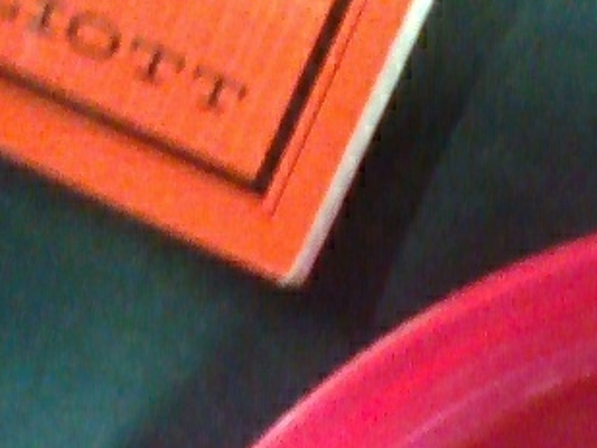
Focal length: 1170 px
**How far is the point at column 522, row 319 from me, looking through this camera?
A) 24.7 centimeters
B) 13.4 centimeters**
B)

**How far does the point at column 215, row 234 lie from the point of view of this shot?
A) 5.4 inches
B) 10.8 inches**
A)

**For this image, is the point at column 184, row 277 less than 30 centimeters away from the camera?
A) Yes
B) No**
A)

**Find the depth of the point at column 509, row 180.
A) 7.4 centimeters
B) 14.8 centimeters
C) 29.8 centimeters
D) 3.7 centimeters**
B)

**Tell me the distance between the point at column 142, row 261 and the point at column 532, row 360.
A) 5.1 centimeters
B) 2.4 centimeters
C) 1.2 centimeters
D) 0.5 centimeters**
A)

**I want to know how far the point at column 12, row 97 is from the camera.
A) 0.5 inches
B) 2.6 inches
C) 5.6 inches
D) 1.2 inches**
C)

